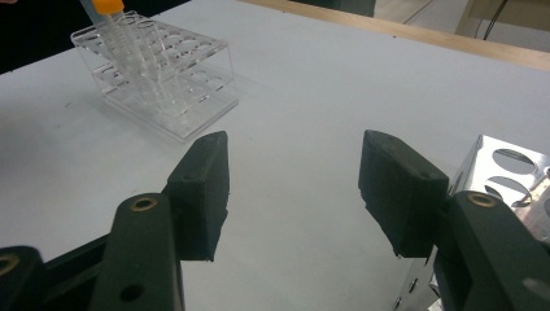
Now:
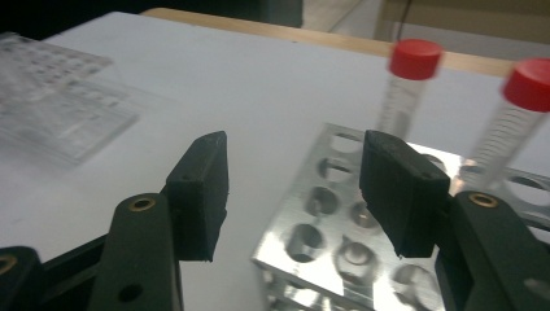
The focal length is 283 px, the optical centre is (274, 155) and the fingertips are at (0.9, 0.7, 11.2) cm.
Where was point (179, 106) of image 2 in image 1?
[277, 95]
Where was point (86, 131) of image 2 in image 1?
[192, 112]
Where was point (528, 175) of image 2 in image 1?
out of view
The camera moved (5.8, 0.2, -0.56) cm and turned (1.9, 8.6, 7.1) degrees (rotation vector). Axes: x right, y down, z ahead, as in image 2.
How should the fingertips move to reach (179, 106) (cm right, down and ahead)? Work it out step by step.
In image 1: (277, 95)
Lens distortion: small
With the camera's turn undone = (277, 95) rotated by (-1.9, -8.6, -7.1) degrees = (228, 107)
Shift in x = 228 − 179 = 49 px
Pixels from centre = 228 − 274 = -46 px
Depth = (focal length × move right − pixels from centre × move ahead) ÷ shift = (283 × 5.8 − (-46) × (-0.56)) ÷ 49 = (1641.4 − 25.76) ÷ 49 = 1615.64 ÷ 49 = 33.0 cm
Right of the camera = (x − centre x) × depth ÷ focal length = (179 − 274) × 33.0 ÷ 283 = -11.1 cm
Down from the camera = (y − centre y) × depth ÷ focal length = (106 − 155) × 33.0 ÷ 283 = -5.7 cm
Offset = (right, down, depth) − fingertips = (-11.1, -5.7, 33.0) − (0.9, 0.7, 11.2) = (-12.0, -6.4, 21.8) cm
Between the fingers? no
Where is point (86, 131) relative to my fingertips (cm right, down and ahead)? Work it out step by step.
In image 1: (192, 112)
Lens distortion: small
With the camera's turn undone = (192, 112) rotated by (-1.9, -8.6, -7.1) degrees = (140, 133)
Shift in x = 140 − 86 = 54 px
Pixels from centre = 140 − 274 = -134 px
Depth = (focal length × move right − pixels from centre × move ahead) ÷ shift = (283 × 5.8 − (-134) × (-0.56)) ÷ 54 = (1641.4 − 75.04) ÷ 54 = 1566.36 ÷ 54 = 29.0 cm
Right of the camera ≈ -19.5 cm
Down from the camera ≈ -2.5 cm
Offset = (right, down, depth) − fingertips = (-19.5, -2.5, 29.0) − (0.9, 0.7, 11.2) = (-20.4, -3.2, 17.8) cm
Between the fingers? no
